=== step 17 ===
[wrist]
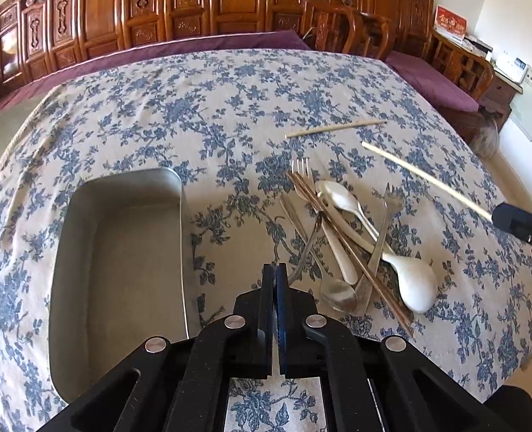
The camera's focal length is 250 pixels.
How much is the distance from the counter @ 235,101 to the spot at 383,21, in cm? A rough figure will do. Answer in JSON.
{"value_cm": 68}
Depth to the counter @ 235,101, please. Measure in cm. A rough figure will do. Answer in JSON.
{"value_cm": 39}
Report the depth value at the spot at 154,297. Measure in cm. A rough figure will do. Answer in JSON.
{"value_cm": 21}
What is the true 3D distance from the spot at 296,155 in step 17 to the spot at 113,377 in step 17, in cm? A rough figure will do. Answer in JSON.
{"value_cm": 31}
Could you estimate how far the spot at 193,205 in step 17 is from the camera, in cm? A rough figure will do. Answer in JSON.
{"value_cm": 27}
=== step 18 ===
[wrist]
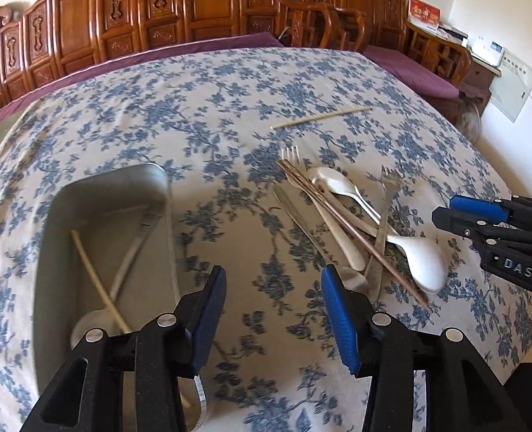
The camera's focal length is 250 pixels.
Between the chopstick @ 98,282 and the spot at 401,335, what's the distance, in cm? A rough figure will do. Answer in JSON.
{"value_cm": 22}
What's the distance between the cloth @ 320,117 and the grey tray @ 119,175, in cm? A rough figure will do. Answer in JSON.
{"value_cm": 29}
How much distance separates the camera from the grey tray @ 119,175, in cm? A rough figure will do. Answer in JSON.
{"value_cm": 20}
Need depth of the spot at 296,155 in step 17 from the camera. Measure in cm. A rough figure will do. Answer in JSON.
{"value_cm": 32}
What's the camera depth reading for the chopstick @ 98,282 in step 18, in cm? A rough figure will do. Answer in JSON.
{"value_cm": 18}
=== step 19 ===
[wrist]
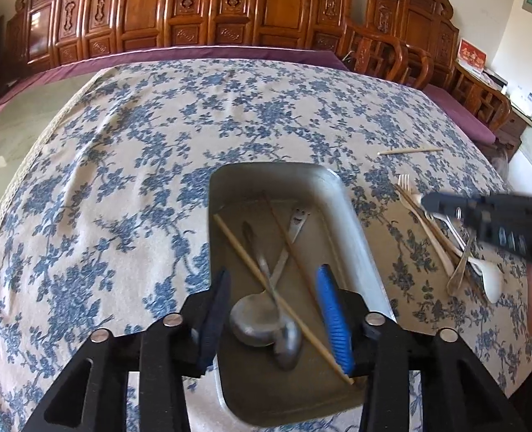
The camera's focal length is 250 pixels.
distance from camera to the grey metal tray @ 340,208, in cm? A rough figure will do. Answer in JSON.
{"value_cm": 23}
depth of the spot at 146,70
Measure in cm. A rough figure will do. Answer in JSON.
{"value_cm": 49}
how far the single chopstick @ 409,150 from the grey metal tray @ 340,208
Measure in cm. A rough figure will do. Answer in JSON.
{"value_cm": 27}
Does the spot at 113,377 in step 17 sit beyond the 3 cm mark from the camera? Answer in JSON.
{"value": true}
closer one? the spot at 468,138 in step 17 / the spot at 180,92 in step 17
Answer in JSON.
{"value": "spot at 180,92 in step 17"}
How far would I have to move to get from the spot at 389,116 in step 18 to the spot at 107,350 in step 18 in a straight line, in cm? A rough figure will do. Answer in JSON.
{"value_cm": 47}
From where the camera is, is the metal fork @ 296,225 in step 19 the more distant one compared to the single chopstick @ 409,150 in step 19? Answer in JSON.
{"value": false}
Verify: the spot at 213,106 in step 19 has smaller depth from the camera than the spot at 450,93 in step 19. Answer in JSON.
{"value": true}
